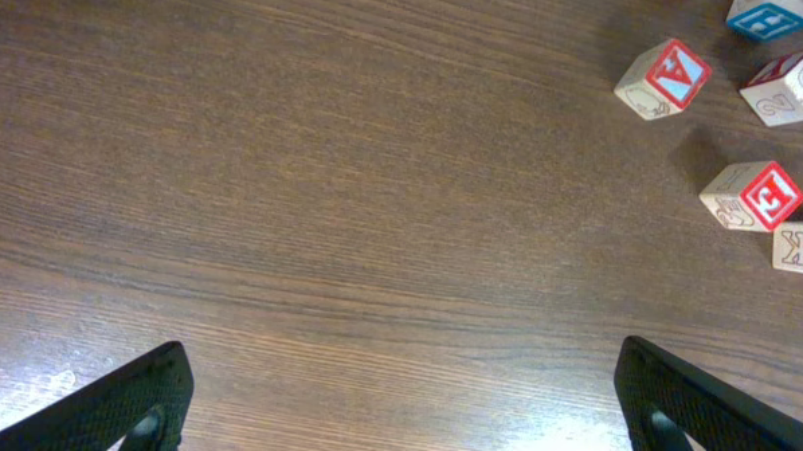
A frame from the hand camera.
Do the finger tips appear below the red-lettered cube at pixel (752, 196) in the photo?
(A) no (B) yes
(B)

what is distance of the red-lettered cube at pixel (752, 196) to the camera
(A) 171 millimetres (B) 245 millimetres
(B)

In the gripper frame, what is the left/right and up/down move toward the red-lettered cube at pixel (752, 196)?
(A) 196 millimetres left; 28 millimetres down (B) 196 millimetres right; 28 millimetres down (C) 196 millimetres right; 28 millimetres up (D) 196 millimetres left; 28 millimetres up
(B)

